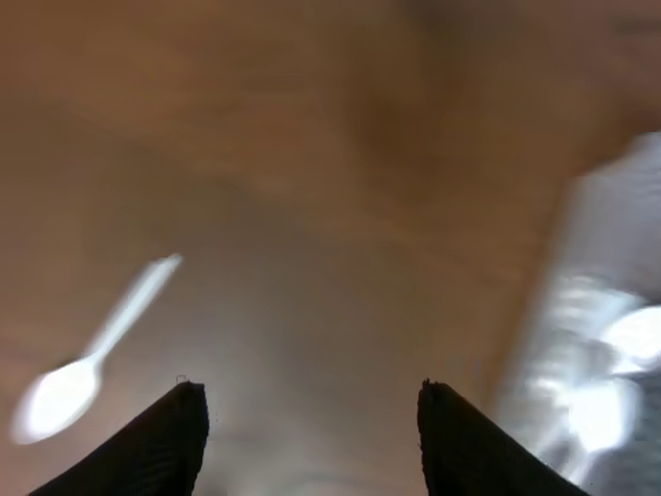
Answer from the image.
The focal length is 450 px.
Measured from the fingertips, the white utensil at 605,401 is 380 mm away.
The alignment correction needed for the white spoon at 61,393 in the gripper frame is 197 mm left and 188 mm down.
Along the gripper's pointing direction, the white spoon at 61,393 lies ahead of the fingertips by 197 mm.
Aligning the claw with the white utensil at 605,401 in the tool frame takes 248 mm right and 204 mm down.
